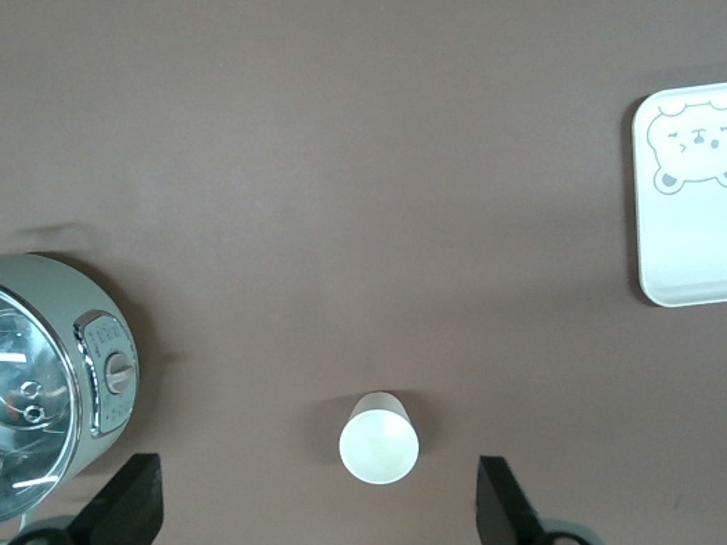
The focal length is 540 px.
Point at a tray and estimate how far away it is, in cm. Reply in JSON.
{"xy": [712, 144], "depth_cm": 54.1}
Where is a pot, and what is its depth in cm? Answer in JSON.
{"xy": [24, 370], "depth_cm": 51.0}
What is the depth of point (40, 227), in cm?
59.0
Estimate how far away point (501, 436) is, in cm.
59.7
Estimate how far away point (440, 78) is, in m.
0.548
